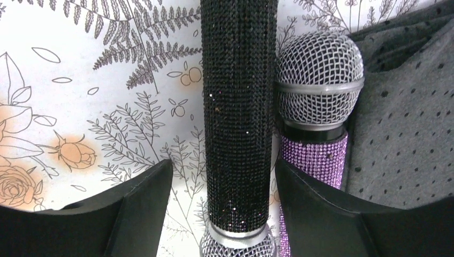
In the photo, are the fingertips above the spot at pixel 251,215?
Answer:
yes
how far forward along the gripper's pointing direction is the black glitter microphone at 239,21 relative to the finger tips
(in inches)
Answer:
0.6
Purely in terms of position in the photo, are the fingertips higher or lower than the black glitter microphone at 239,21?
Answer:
lower
